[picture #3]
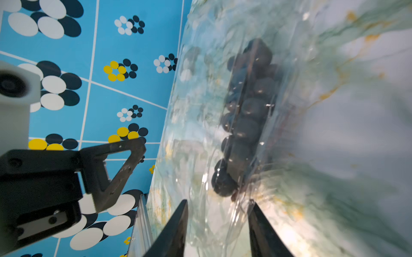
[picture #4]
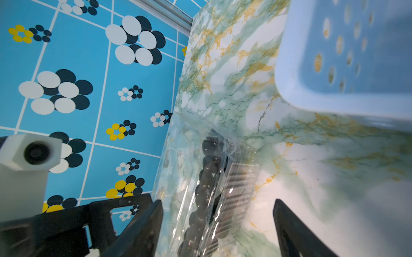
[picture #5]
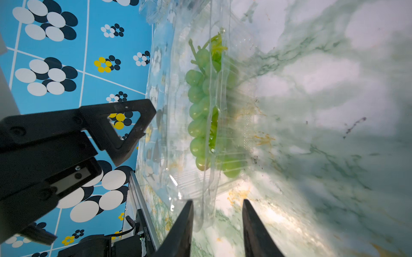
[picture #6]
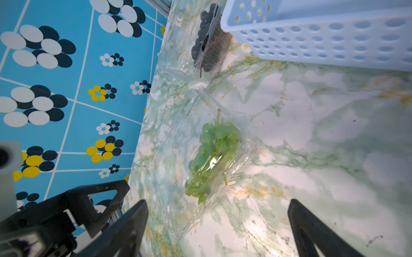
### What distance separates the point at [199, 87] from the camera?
Its depth is about 12.4 inches.

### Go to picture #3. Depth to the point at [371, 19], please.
I'd estimate 3.7 inches.

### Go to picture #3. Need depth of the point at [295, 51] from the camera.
Maybe 5.2 inches.

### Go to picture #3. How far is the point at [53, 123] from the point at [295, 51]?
19.3 inches or so.

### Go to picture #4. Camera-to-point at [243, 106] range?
Looks like 7.7 inches.

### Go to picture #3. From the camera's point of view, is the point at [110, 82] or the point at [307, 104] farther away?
I'd go with the point at [110, 82].

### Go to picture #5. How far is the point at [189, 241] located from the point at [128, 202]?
~24.5 inches

